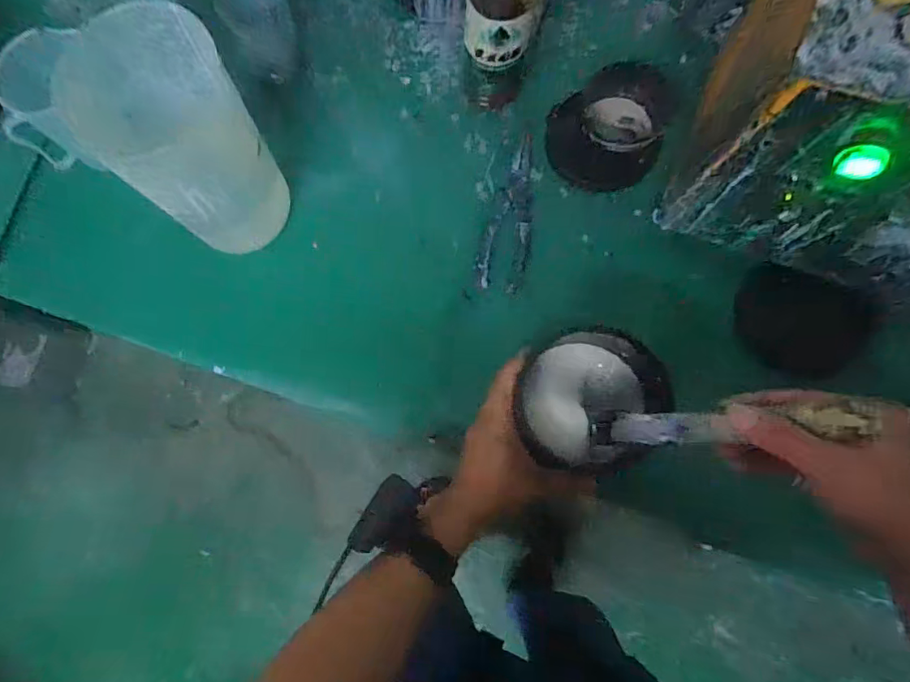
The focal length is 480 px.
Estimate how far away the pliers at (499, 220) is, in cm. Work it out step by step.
Edges: (528, 133), (486, 290)
Actual span across the line of sight ≈ 17.8 cm
Span in pixels = √((528 - 486)² + (290 - 133)²) = 163 px
Distance = focal length × actual span / span in pixels = 480 × 17.8 / 163 = 52.4 cm
